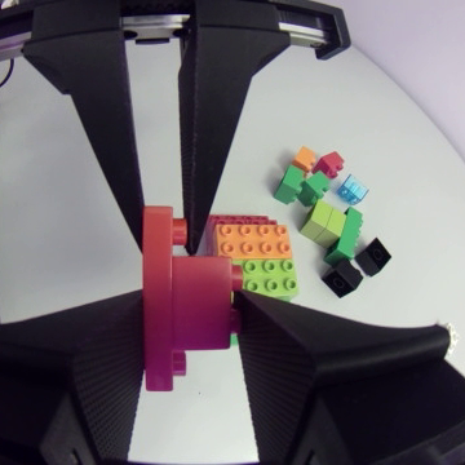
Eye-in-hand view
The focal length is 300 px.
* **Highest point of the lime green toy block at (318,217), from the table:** 1.2 inches
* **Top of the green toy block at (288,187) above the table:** 1.2 inches
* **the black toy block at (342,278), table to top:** 1.3 inches
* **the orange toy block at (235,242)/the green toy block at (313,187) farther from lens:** the green toy block
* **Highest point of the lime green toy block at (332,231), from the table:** 1.2 inches
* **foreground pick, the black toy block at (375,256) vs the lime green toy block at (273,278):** the lime green toy block
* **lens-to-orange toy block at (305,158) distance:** 13.0 inches
